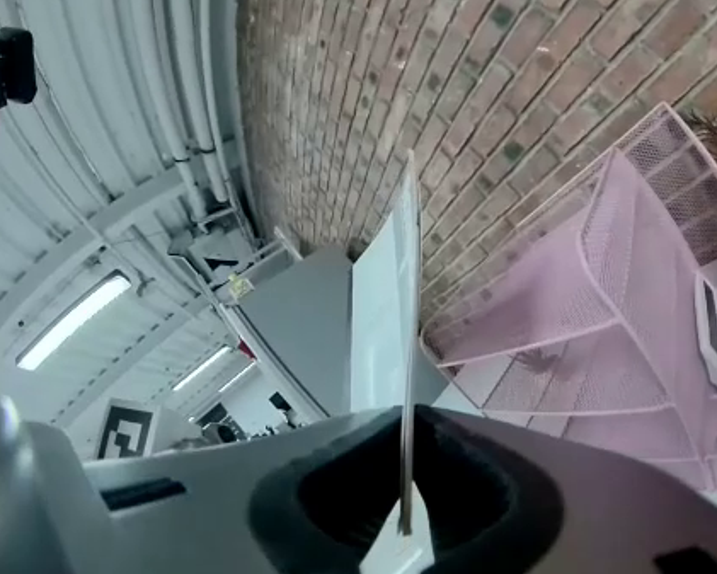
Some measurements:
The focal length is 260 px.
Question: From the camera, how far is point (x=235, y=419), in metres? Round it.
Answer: approximately 4.4 m

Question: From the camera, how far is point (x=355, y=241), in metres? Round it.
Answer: approximately 1.1 m

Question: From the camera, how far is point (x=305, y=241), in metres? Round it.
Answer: approximately 1.6 m

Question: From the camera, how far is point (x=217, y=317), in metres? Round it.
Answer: approximately 3.4 m

